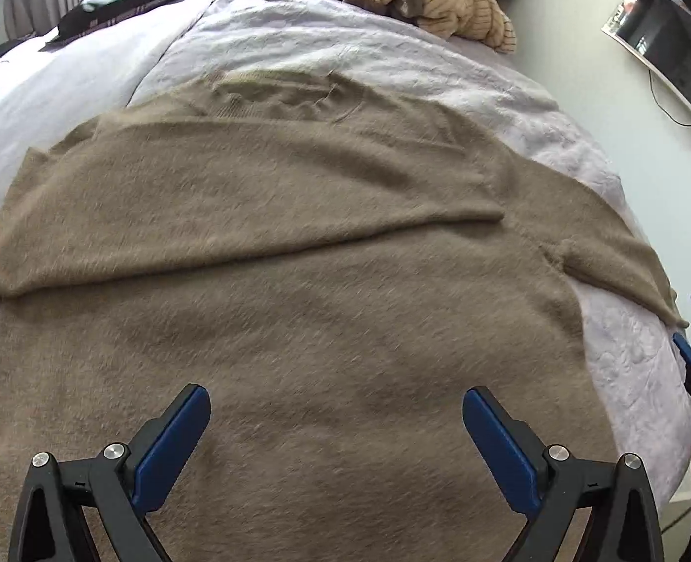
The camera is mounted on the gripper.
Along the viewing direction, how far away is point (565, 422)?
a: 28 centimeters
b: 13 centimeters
b
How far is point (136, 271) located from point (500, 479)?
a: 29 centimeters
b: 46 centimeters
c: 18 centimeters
c
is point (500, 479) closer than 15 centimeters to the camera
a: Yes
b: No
a
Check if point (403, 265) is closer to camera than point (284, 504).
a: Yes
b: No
b
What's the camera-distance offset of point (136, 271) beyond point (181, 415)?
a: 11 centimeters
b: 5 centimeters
b
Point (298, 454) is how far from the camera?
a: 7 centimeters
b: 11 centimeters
b
